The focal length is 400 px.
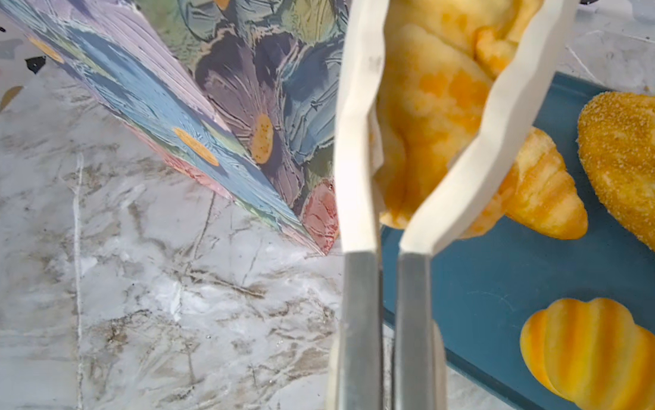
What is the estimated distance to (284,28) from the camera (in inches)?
9.20

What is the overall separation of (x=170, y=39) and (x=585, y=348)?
10.61 inches

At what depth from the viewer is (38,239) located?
458 mm

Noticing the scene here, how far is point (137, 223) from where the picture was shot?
1.418 ft

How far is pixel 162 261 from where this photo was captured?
0.404m

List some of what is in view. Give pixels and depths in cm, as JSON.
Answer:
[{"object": "croissant", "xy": [548, 189], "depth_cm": 28.1}, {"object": "striped bun", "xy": [596, 356], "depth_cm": 22.1}, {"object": "long golden fake bread", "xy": [448, 16], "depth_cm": 10.6}]

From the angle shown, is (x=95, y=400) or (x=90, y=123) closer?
(x=95, y=400)

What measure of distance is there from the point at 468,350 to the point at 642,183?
0.167 m

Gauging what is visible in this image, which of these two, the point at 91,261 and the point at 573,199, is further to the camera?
the point at 91,261

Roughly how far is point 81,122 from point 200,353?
0.316 meters

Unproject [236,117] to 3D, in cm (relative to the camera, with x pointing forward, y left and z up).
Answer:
(21.2, 4.4, 4.1)

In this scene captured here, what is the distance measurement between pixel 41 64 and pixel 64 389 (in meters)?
0.471

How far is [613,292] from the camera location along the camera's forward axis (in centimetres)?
27.1

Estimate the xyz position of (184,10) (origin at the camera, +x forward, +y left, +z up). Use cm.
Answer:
(17.2, 5.5, 7.2)

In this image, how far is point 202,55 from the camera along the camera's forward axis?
0.608ft

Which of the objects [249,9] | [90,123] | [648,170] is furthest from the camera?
[90,123]

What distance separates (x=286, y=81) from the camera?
0.252m

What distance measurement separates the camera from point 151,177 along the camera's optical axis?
453mm
